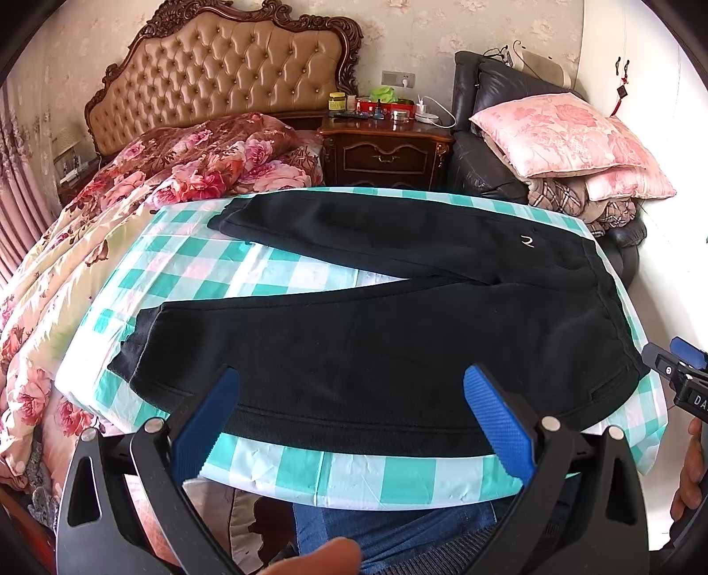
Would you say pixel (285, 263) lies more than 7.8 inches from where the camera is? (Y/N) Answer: Y
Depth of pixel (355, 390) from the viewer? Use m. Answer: Close to 0.314 metres.
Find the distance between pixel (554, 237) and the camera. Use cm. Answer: Somewhere near 48.1 centimetres.
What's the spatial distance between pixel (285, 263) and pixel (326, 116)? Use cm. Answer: It's about 106.4 centimetres.
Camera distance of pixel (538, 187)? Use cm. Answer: It's roughly 69.1 centimetres from the lens.
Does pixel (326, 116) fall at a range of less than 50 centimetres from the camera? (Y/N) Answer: N
